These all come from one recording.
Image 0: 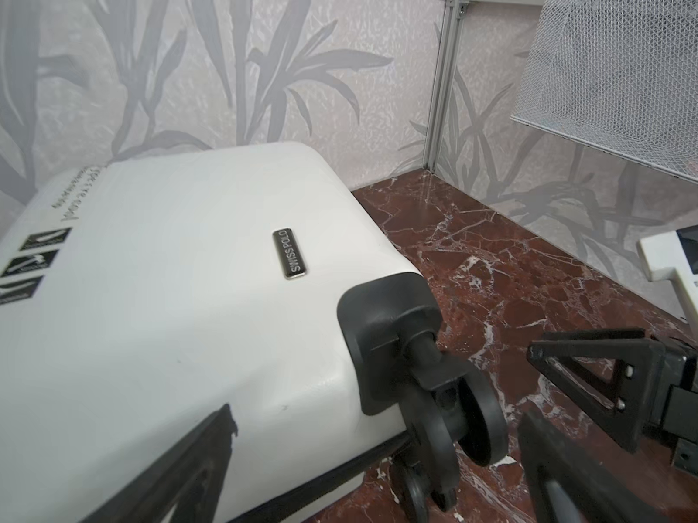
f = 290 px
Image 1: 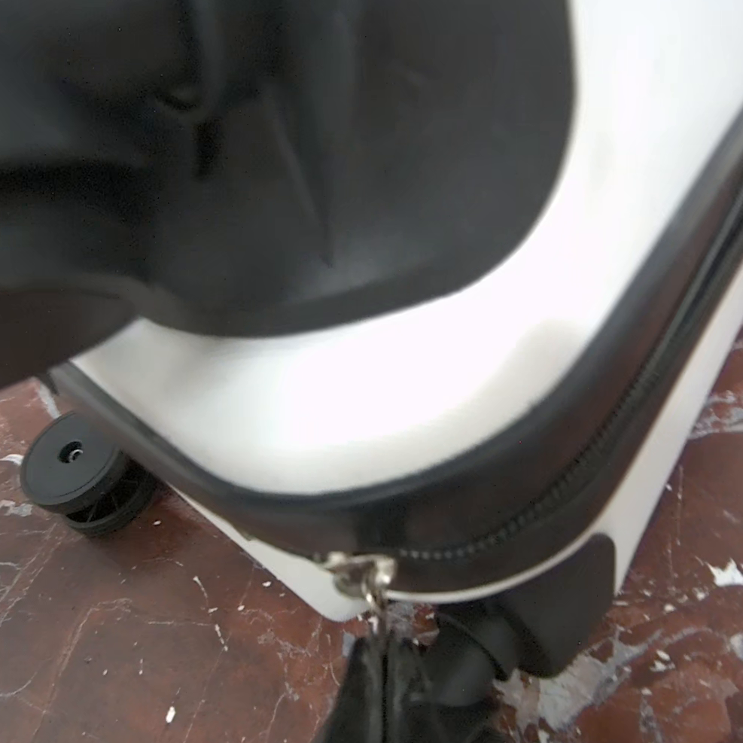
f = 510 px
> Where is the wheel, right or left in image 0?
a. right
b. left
a
